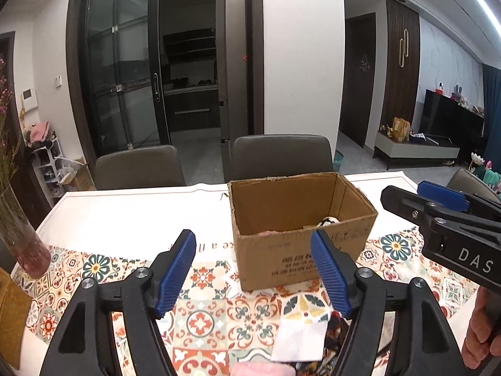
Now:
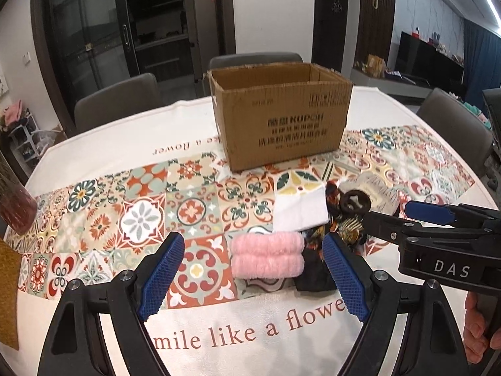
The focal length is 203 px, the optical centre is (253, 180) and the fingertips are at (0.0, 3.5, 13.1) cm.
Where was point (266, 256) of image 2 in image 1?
out of view
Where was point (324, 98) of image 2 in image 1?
[344, 235]
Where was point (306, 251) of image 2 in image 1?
out of view
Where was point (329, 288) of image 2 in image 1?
out of view
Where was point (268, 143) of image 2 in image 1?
[280, 273]
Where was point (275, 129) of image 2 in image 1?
[289, 264]
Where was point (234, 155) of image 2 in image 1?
[246, 282]
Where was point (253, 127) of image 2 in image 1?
[267, 263]
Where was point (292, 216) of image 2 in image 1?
[290, 348]
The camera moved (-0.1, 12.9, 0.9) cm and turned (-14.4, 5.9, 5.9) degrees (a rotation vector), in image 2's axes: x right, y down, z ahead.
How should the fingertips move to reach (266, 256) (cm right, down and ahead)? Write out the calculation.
Same point in image 1: out of view, so can't triangulate
Depth by eye ≈ 20.2 cm
Right of the camera ≈ 1.4 cm
Down from the camera ≈ 7.9 cm
Offset = (right, down, depth) - fingertips = (1.4, 7.9, 20.2) - (0.0, 3.5, 13.1) = (1.4, 4.4, 7.1) cm
Between the fingers? no
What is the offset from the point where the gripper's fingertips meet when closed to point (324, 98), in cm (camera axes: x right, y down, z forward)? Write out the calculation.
Same point in image 1: (344, 235)
Lens distortion: too large to triangulate
Depth by eye ≈ 29.7 cm
Right of the camera ≈ 11.6 cm
Down from the camera ≈ -13.2 cm
Offset = (right, down, depth) - fingertips = (11.6, -13.2, 29.7) - (0.0, 3.5, 13.1) = (11.6, -16.7, 16.6) cm
Between the fingers? no
